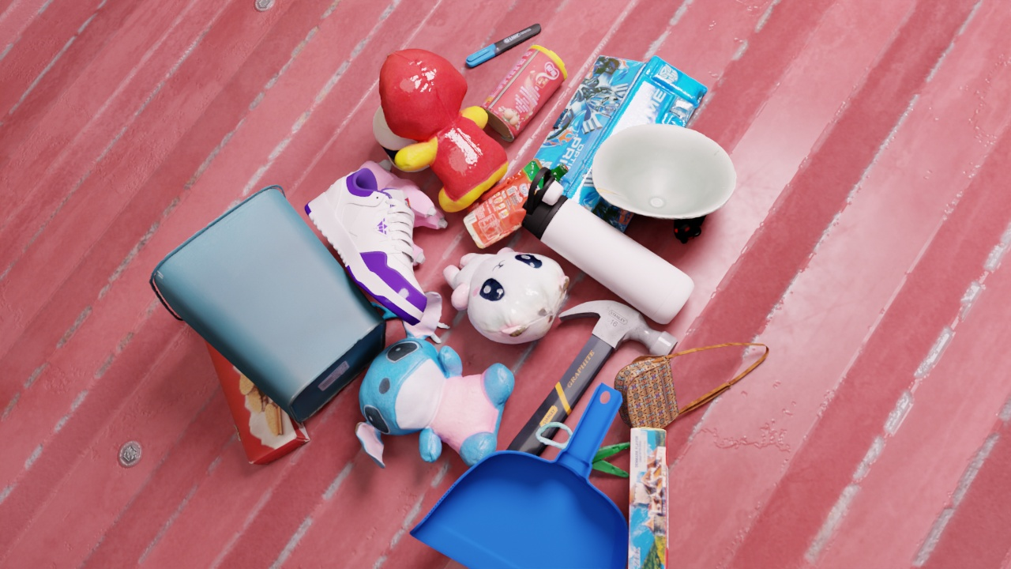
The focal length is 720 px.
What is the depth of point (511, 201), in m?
0.942
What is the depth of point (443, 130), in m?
0.897
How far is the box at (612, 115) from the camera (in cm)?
97.5
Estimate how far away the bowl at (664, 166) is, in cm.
90.3
